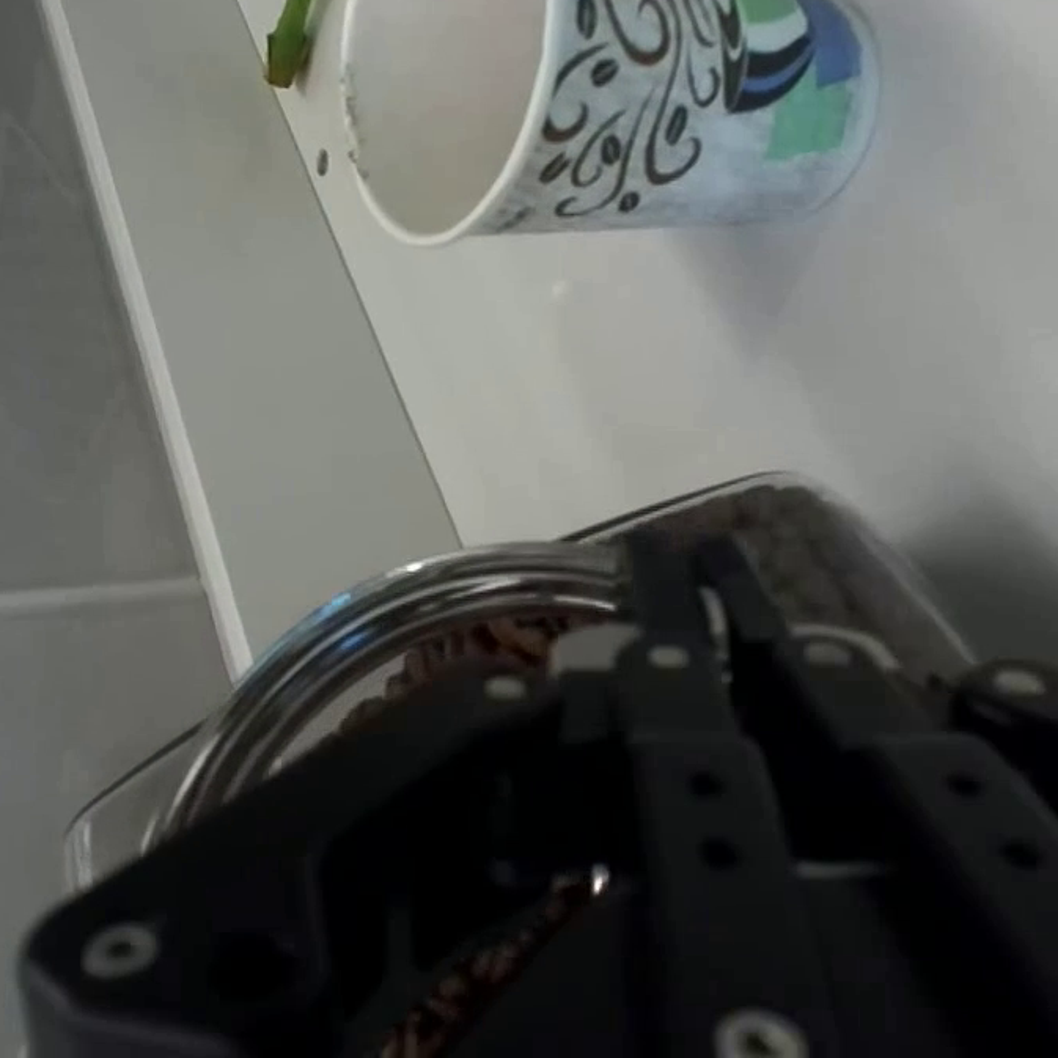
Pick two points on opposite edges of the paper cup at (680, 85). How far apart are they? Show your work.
Physical span: about 13.1 cm
Edges: (341, 85), (874, 85)
Apparent span = 874 - 341 = 533 px
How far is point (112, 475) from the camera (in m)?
0.427
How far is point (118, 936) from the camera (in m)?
0.086
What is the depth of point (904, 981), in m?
0.084
